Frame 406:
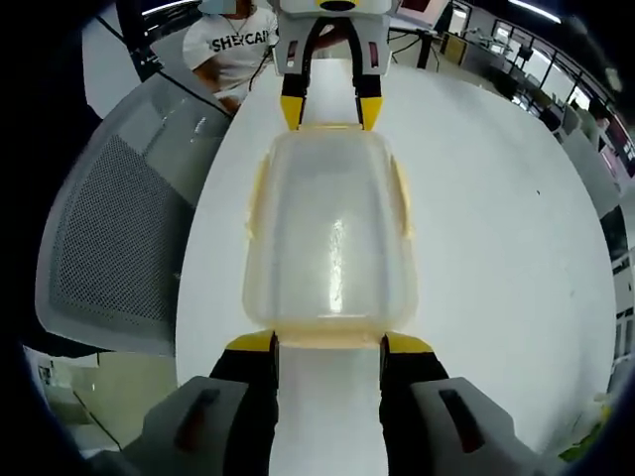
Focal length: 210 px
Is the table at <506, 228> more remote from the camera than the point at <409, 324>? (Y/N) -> Y.
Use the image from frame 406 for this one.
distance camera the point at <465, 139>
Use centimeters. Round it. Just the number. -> 29
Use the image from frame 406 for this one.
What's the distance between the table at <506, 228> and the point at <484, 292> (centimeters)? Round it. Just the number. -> 11
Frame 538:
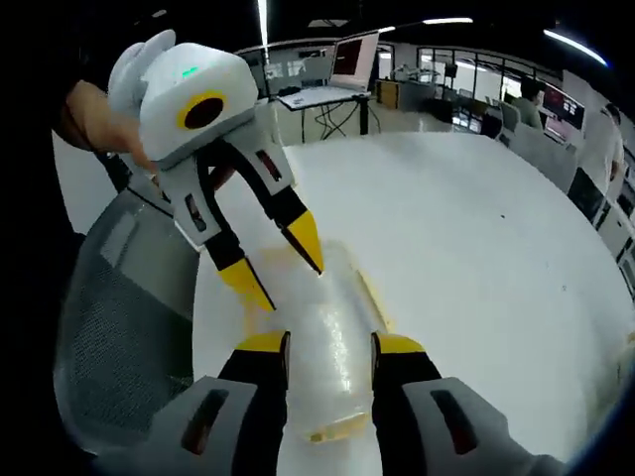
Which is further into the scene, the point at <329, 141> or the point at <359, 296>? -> point at <329, 141>
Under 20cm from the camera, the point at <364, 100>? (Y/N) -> N.
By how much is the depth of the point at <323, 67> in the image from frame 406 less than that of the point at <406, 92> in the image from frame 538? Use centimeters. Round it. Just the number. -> 316
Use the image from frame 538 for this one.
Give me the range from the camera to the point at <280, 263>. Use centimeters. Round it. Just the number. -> 30
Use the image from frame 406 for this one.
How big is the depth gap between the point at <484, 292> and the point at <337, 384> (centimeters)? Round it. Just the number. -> 3
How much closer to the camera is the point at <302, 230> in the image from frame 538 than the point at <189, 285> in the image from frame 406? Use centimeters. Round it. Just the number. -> 5
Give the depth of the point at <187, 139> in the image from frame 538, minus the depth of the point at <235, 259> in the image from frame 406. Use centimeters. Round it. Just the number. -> -12
